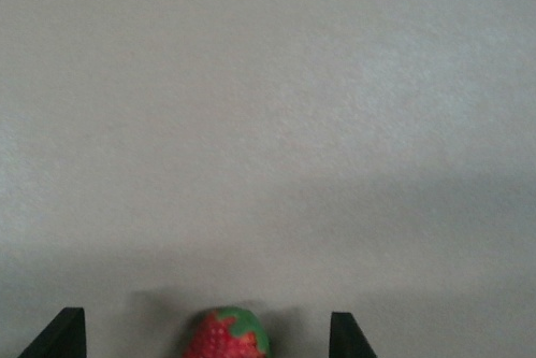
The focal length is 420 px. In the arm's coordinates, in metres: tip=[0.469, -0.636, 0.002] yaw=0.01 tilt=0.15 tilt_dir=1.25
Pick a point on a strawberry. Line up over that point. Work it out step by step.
Strawberry: at (227, 353)
Spot straight below the gripper: (208, 335)
Error right in the picture ≈ 0.007 m
Error up in the picture ≈ -0.003 m
Picture right, in the arm's axes = (cos(yaw), sin(yaw)) = (cos(0.01), sin(0.01)) = (1.000, 0.010)
Picture up, in the arm's axes = (-sin(yaw), cos(yaw)) = (-0.010, 1.000)
Move = error right · picture right + error up · picture up = 0.007 · (1.000, 0.010) + (-0.003) · (-0.010, 1.000) = (0.007, -0.003) m
New position = tip + move = (0.469, -0.636) + (0.007, -0.003) = (0.476, -0.639) m
Length of the move = √(0.007² + (-0.003)²) = 0.008 m
Lined up before the move (within 0.02 m)? 0.008 < 0.02, so yes
